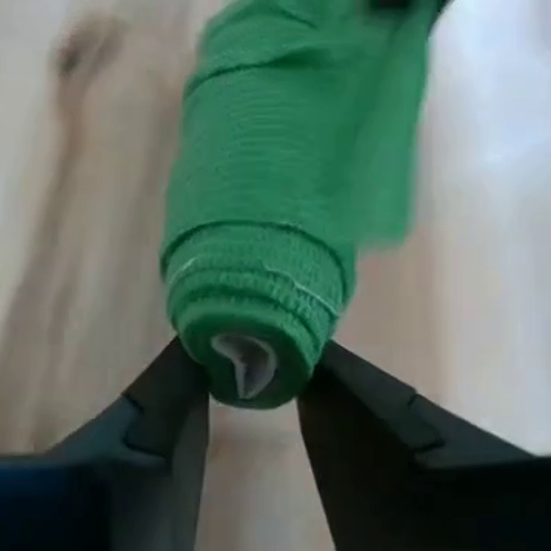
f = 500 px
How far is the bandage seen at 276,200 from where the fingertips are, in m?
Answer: Right now, the bandage seen at 276,200 is 0.040 meters from the gripper tips.
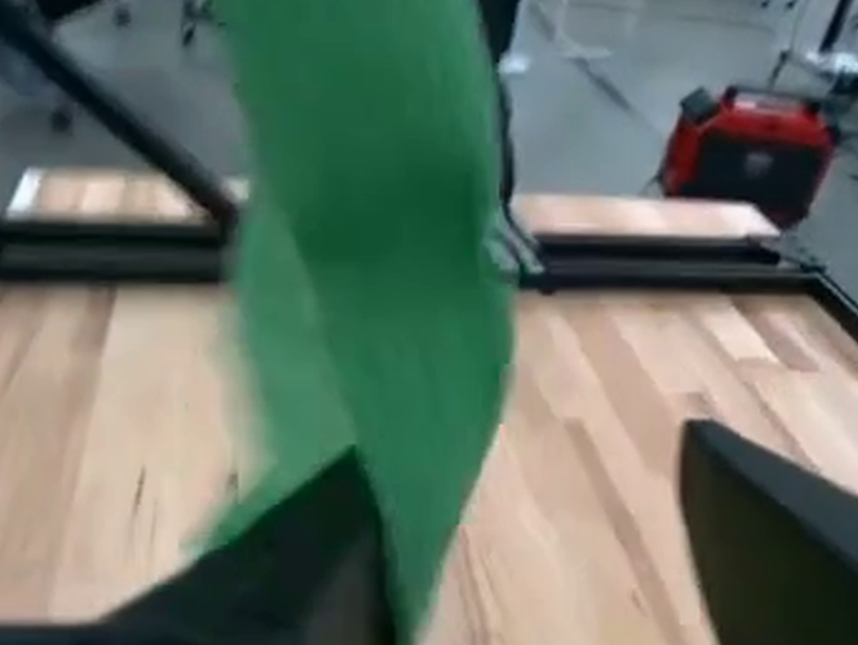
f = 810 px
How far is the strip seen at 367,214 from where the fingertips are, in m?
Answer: Right now, the strip seen at 367,214 is 0.042 meters from the gripper tips.
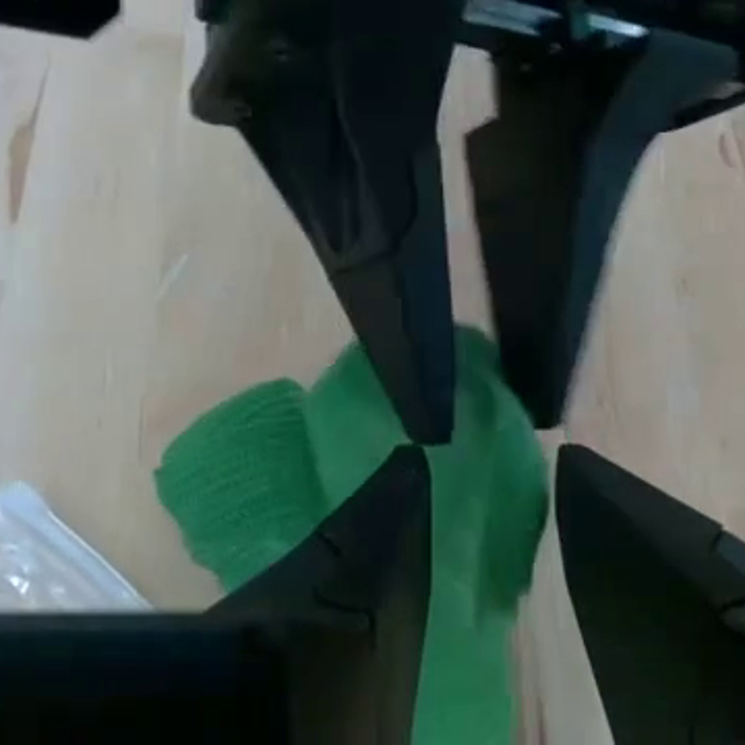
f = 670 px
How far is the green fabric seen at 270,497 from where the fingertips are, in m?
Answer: Right now, the green fabric seen at 270,497 is 0.057 meters from the gripper tips.
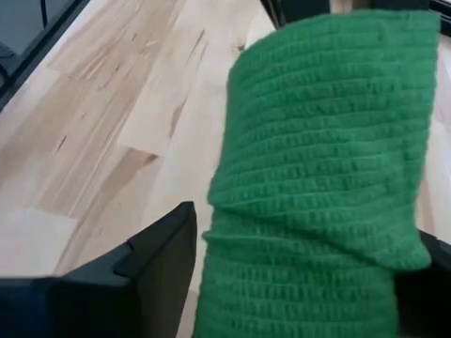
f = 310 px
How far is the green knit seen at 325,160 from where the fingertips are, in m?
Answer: Right now, the green knit seen at 325,160 is 0.050 meters from the gripper tips.
